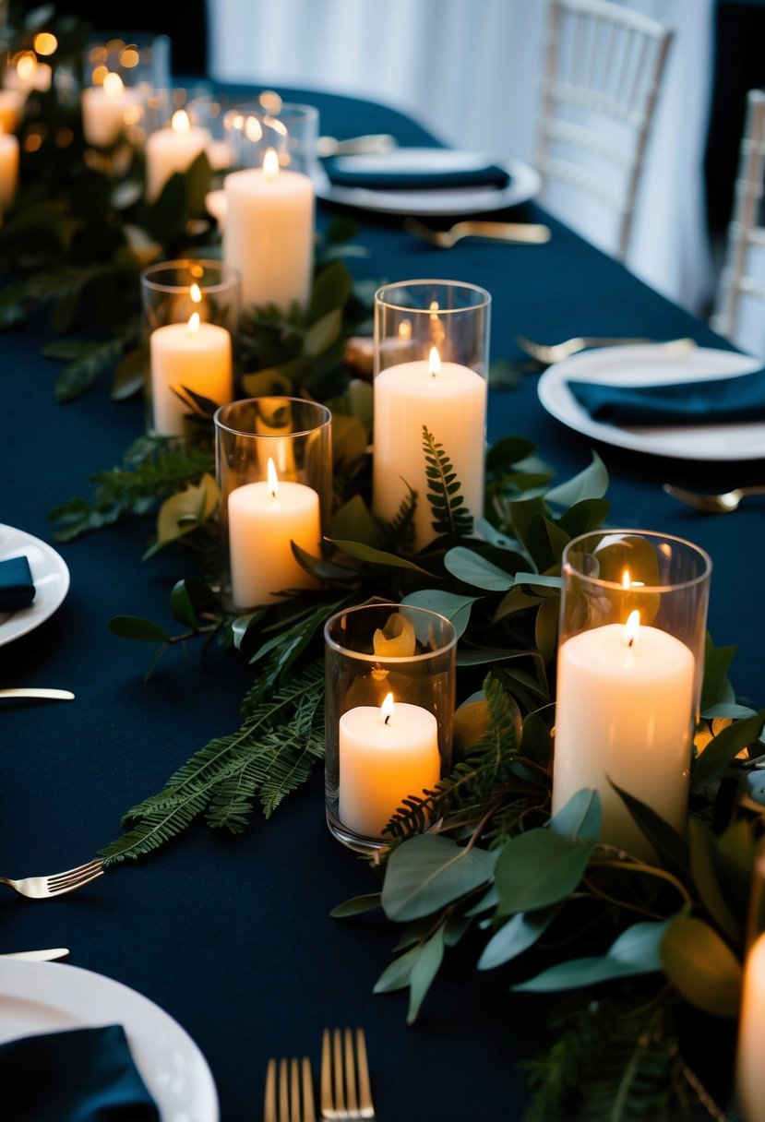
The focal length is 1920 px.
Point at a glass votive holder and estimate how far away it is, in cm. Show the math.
Location: (630, 675)
Edges: (622, 848), (635, 530)
Size in pixels = sqrt((635 - 622)^2 + (848 - 530)^2) = 318 px
Physical size ≈ 20.3 cm
Depth = focal length * physical size / size in pixels = 1920 * 20.3 / 318 = 122.6 cm
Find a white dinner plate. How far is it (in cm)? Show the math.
Location: (436, 196)
Edges: (318, 196), (539, 188)
Size in pixels = sqrt((539 - 318)^2 + (196 - 188)^2) = 221 px
Physical size ≈ 25.7 cm
Depth = focal length * physical size / size in pixels = 1920 * 25.7 / 221 = 223.3 cm
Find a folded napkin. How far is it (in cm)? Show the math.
Location: (416, 171)
Edges: (324, 169), (508, 175)
Size in pixels = sqrt((508 - 324)^2 + (175 - 169)^2) = 184 px
Physical size ≈ 22.2 cm
Depth = focal length * physical size / size in pixels = 1920 * 22.2 / 184 = 231.7 cm
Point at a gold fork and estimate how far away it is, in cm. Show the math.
Location: (591, 340)
Edges: (519, 347), (695, 342)
Size in pixels = sqrt((695 - 519)^2 + (347 - 342)^2) = 176 px
Physical size ≈ 17.1 cm
Depth = focal length * physical size / size in pixels = 1920 * 17.1 / 176 = 186.5 cm
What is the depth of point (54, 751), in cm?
135.1
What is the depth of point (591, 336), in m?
1.92
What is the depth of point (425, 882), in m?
1.21
